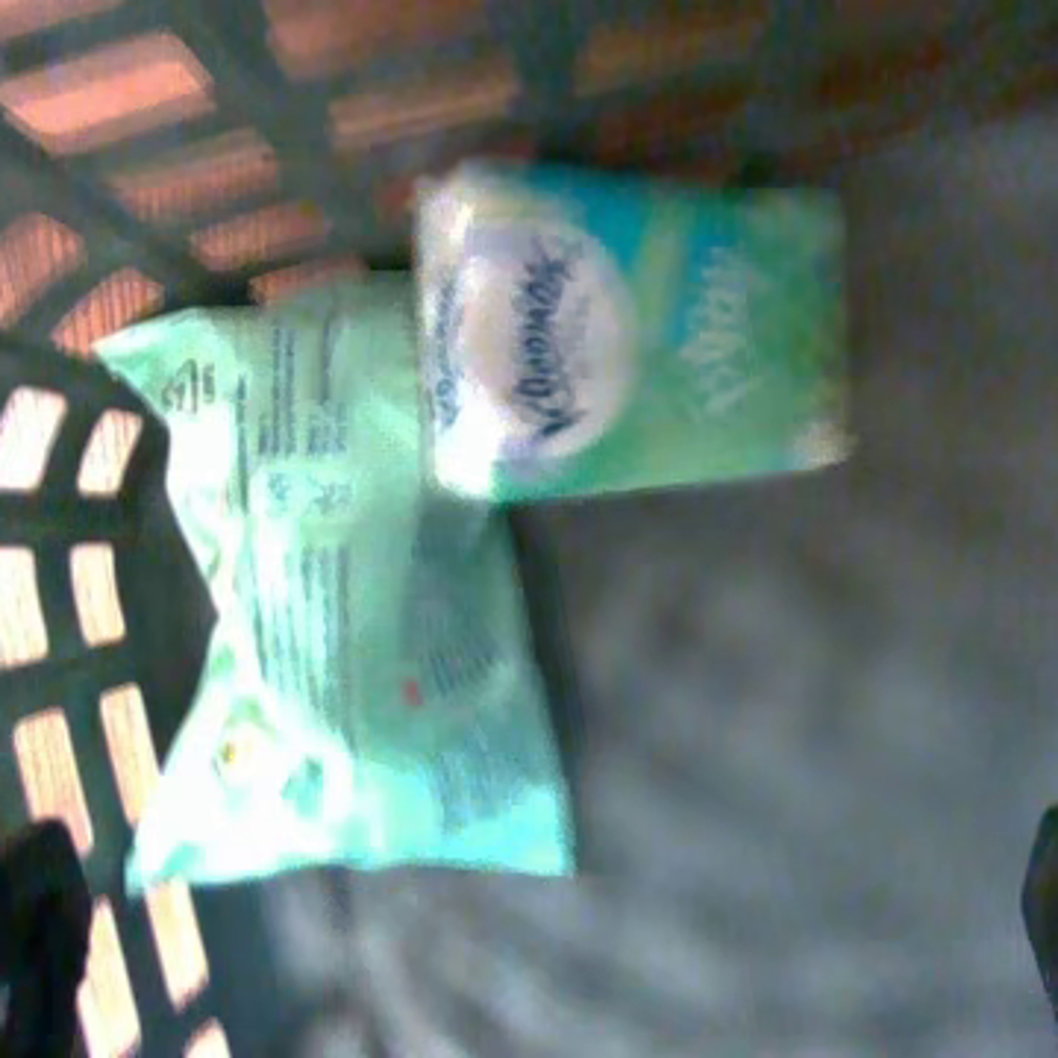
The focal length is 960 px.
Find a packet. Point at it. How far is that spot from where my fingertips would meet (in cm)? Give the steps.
Where the fingertips would meet: at (551, 868), depth ≈ 9.5 cm
Packet: at (365, 759), depth ≈ 16.7 cm
Ahead = object depth − fingertip depth = 16.7 − 9.5 = 7.2 cm
Right of the fingertips ≈ -3.3 cm
Down from the fingertips ≈ 0.6 cm
Straight-line distance = √(ahead² + right² + down²) = √(7.2² + (-3.3)² + 0.6²) = 7.9 cm
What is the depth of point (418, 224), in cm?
14.7
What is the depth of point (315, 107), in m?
0.127
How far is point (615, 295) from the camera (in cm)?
14.7
